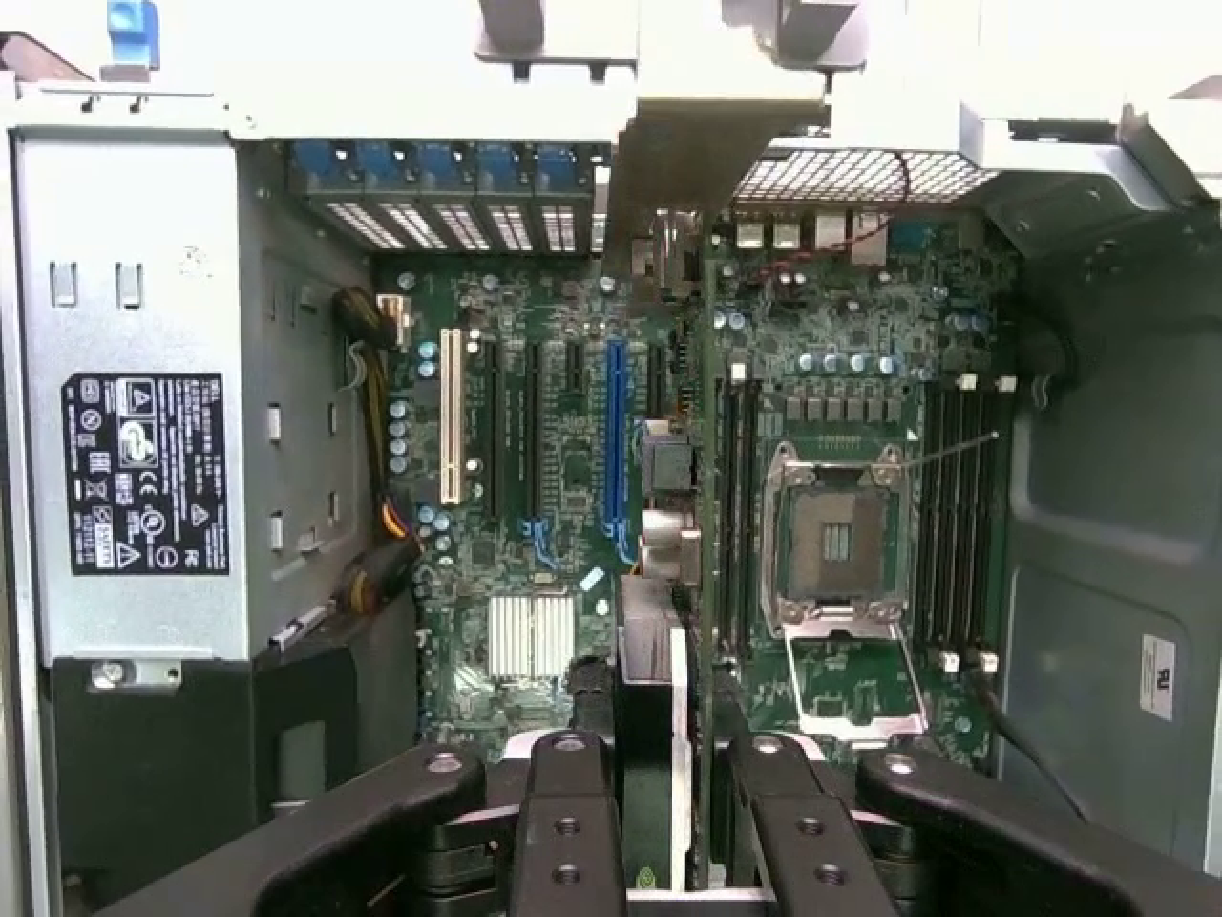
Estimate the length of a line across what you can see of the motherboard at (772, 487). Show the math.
Real size ≈ 31.8 cm
Edges: (392, 484), (1003, 489)
Apparent size = √((1003 - 392)² + (489 - 484)²) = 611 px
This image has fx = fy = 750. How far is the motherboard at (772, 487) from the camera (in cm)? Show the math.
Depth = focal length · real size / apparent size = 750 · 31.8 / 611 = 39.0 cm
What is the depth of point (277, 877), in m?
0.08
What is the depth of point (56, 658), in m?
0.24
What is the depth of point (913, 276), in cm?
38.4
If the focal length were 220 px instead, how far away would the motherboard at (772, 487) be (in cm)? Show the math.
Depth = focal length · real size / apparent size = 220 · 31.8 / 611 = 11.5 cm
